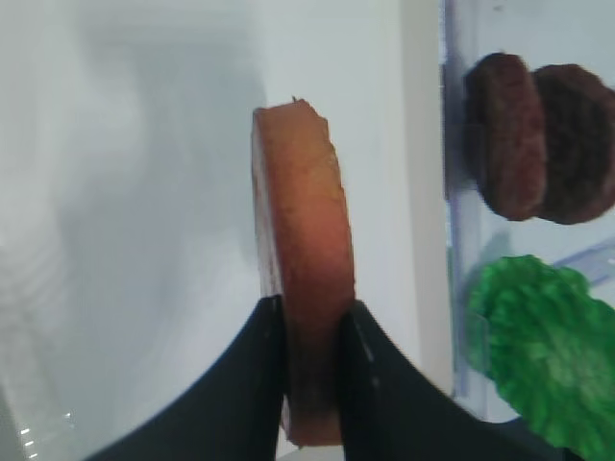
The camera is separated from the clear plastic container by 12.0 inches.
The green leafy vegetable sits 11.7 inches from the camera.
